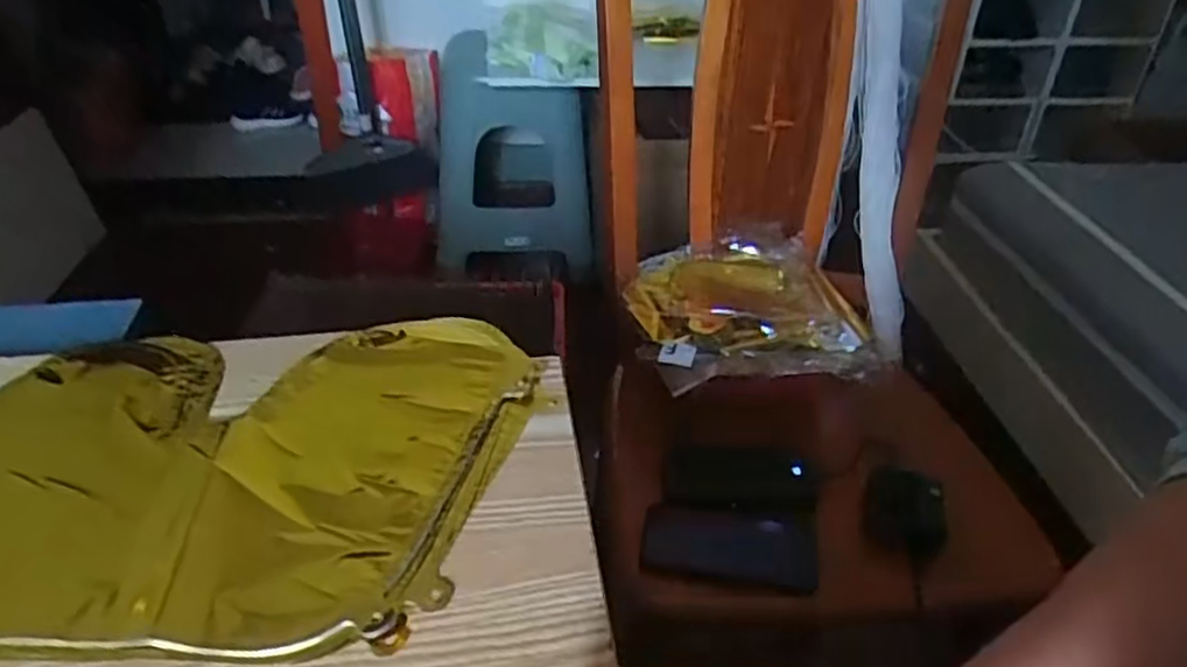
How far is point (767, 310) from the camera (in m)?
0.89
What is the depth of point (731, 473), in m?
0.82
